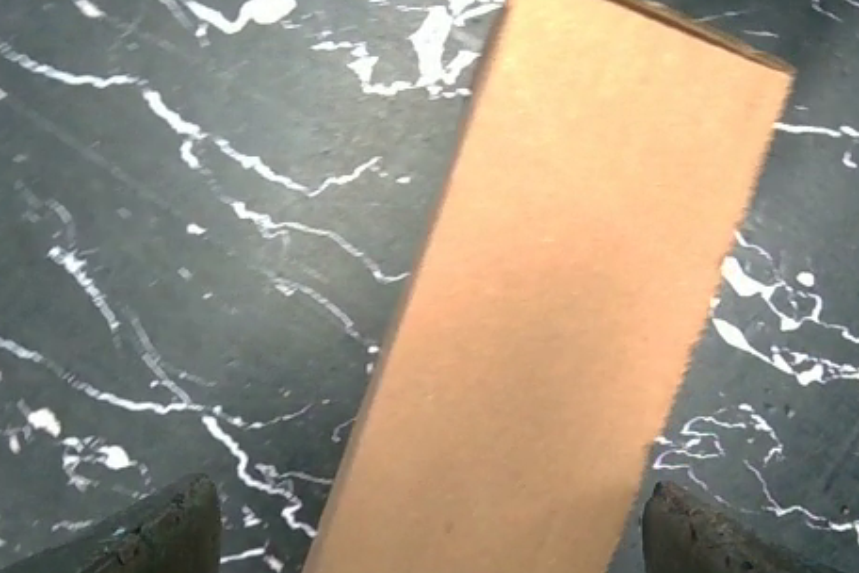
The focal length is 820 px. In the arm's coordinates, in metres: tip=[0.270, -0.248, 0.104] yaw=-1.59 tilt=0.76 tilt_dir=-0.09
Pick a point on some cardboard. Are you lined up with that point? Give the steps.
Cardboard: at (626, 102)
Spot straight below the gripper: (430, 494)
Offset right in the image: about 0.032 m
Offset up in the image: about 0.068 m
Image right, in the arm's axes = (cos(yaw), sin(yaw)) = (cos(-1.59), sin(-1.59)) = (-0.019, -1.000)
Image up, in the arm's axes = (-sin(yaw), cos(yaw)) = (1.000, -0.019)
Move = offset right * image right + offset up * image up = 0.032 * (-0.019, -1.000) + 0.068 * (1.000, -0.019) = (0.067, -0.033) m
Goal = tip + move = (0.270, -0.248) + (0.067, -0.033) = (0.337, -0.281) m
Length of the move = sqrt(0.067^2 + (-0.033)^2) = 0.075 m
Lined up (within 0.02 m)? 0.075 >= 0.02, so no
